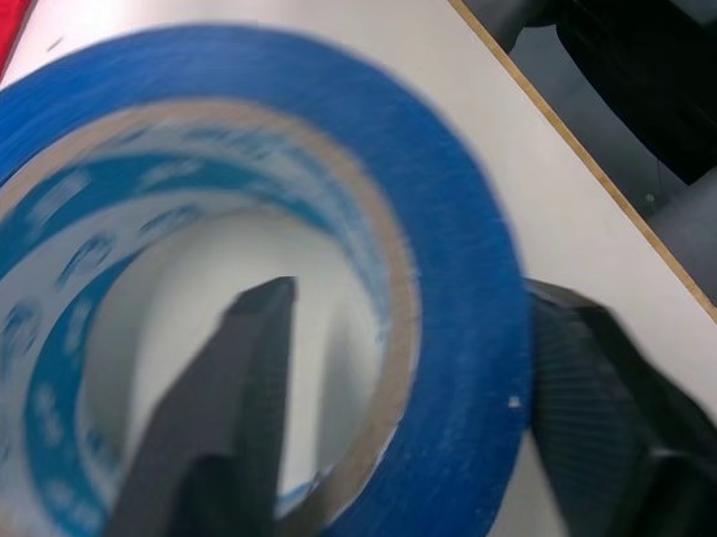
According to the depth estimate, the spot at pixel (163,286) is 12.7 centimeters from the camera.
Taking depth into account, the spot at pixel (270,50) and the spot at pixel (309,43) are 0.8 centimeters apart.
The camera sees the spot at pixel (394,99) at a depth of 9.4 centimeters.
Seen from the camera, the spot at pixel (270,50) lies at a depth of 9.5 centimeters.
